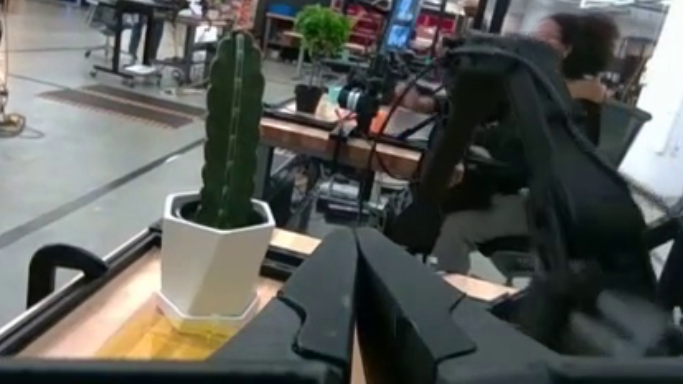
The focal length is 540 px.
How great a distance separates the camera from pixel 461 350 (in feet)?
0.203

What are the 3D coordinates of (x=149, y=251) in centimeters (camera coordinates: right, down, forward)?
(-29.2, 9.0, 80.0)

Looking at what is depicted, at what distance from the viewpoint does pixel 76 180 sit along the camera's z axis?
3169 mm

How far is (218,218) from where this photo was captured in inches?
24.66

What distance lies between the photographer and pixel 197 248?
1.972ft

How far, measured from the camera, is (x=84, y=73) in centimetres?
563.3

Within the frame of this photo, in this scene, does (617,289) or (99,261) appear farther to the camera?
(99,261)

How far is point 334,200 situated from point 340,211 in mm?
89

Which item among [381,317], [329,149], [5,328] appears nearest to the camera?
[381,317]

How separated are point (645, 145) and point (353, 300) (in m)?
5.808

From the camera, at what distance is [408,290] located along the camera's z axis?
7.8 cm

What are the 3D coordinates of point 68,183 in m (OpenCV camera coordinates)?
(-1.627, -0.048, 3.089)

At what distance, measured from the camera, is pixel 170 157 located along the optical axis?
3900 millimetres

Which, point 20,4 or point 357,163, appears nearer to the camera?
point 357,163

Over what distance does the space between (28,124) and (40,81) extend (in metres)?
1.403

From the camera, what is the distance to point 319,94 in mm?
2185

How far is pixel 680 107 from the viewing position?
4.951 meters

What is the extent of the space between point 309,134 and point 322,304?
1742 millimetres

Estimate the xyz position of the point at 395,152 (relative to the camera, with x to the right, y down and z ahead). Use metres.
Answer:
(0.176, -0.134, 1.794)

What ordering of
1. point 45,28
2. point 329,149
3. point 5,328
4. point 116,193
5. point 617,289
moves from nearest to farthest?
point 617,289, point 5,328, point 329,149, point 116,193, point 45,28

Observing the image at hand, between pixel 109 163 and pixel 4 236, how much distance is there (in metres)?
1.208

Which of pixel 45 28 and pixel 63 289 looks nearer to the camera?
pixel 63 289

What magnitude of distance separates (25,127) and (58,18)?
8.791ft
